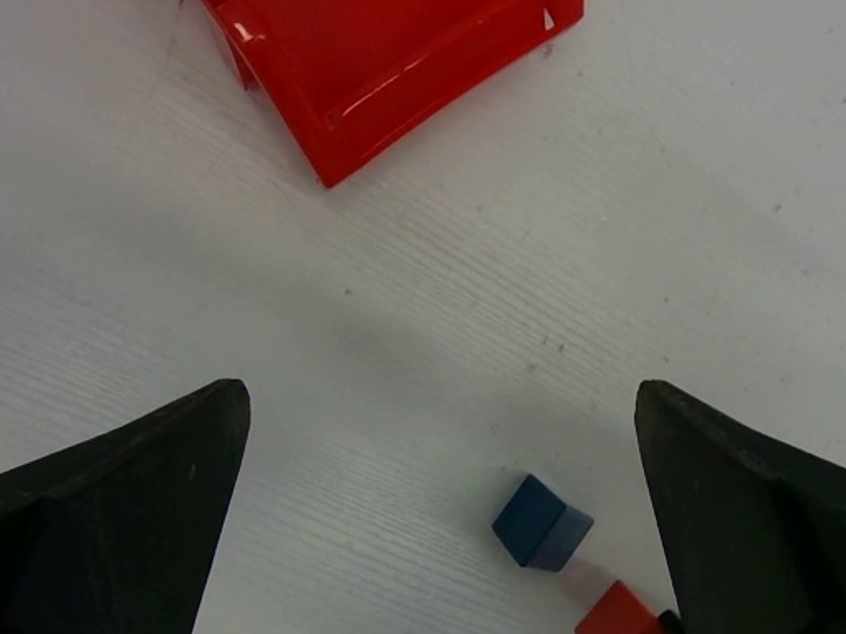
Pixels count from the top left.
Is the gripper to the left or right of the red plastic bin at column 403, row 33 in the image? right
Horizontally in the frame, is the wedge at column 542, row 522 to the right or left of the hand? right
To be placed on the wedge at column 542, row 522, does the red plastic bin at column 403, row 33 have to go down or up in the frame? down
